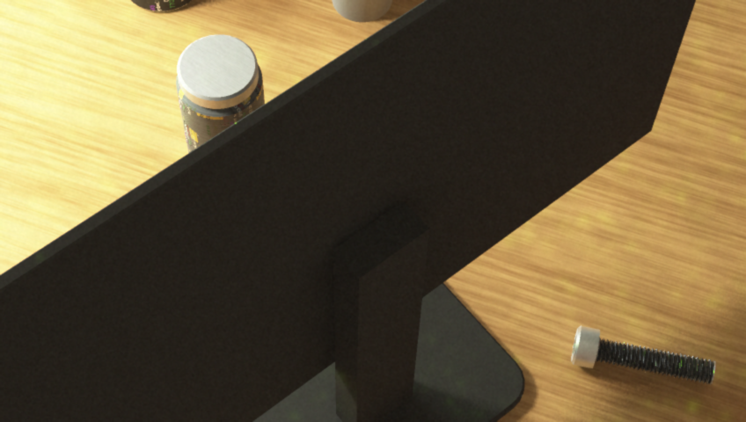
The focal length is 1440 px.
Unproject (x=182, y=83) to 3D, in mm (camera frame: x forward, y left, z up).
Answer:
(1100, 145, 97)

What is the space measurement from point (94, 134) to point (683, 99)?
0.512 m

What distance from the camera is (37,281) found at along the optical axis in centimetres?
67.0

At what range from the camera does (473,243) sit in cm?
103.7

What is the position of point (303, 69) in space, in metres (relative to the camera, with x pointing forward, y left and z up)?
(1.274, 0.061, 0.125)

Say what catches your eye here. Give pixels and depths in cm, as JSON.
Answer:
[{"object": "bolt", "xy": [638, 357], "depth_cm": 112.1}]

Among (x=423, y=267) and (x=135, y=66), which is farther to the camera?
(x=135, y=66)

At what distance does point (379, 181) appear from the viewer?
0.847 metres

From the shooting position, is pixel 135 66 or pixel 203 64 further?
pixel 135 66

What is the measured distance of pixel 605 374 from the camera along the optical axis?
113.6cm

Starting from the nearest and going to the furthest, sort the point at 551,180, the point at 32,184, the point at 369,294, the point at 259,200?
the point at 259,200 < the point at 369,294 < the point at 551,180 < the point at 32,184

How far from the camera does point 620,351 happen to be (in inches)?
44.14

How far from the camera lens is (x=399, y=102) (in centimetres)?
78.8

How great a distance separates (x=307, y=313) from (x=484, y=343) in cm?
25.4

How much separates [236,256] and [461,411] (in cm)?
37.1

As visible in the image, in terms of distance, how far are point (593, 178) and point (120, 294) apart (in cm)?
58.7

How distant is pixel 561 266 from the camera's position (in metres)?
1.182

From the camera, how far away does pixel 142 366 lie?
0.814 metres
